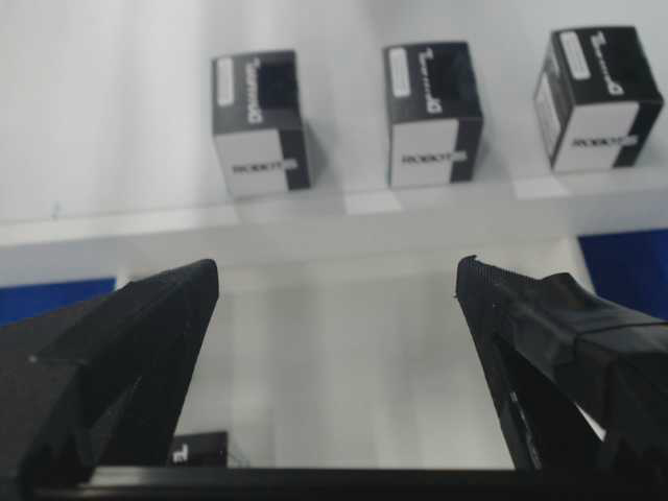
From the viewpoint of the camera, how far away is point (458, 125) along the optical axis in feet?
1.153

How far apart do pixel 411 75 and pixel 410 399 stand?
189mm

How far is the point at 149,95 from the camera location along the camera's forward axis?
44.0 centimetres

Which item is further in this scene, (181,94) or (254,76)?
(181,94)

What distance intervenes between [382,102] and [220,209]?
0.406 feet

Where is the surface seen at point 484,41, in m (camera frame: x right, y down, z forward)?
(0.103, -0.145, 0.449)

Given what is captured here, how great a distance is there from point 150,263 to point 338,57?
0.181 m

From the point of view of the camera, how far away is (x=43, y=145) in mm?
425

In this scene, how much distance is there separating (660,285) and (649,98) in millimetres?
130

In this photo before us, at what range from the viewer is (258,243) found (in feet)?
1.329

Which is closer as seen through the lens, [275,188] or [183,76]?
[275,188]

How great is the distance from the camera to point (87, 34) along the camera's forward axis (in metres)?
0.472

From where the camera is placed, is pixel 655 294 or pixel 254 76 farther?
pixel 655 294

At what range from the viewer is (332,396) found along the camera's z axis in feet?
1.359

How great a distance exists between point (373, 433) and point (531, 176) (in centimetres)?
17.7

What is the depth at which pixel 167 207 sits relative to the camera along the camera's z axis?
39.5 cm

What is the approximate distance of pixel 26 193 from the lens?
15.98 inches

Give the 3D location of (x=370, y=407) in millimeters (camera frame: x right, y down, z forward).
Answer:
(24, 89, 409)

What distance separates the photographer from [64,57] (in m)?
0.462

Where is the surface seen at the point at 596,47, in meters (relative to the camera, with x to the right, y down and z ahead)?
(0.145, -0.116, 0.368)

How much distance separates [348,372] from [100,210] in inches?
6.98
